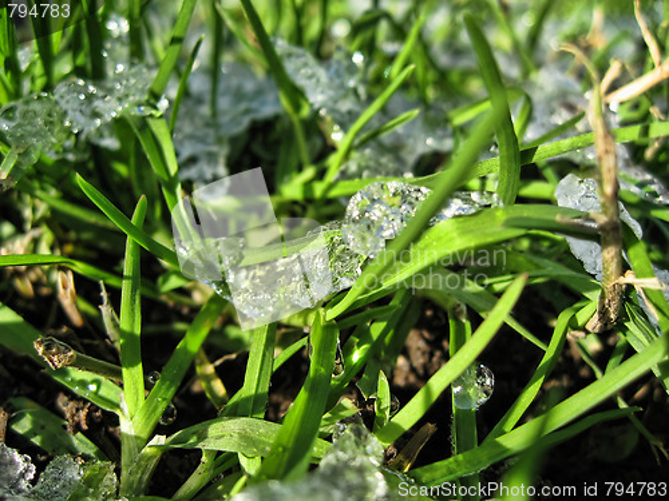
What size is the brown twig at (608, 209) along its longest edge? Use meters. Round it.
0.04
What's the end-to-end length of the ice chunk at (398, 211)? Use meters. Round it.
0.02
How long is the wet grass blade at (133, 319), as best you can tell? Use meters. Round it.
0.03
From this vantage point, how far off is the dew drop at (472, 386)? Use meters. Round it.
0.13
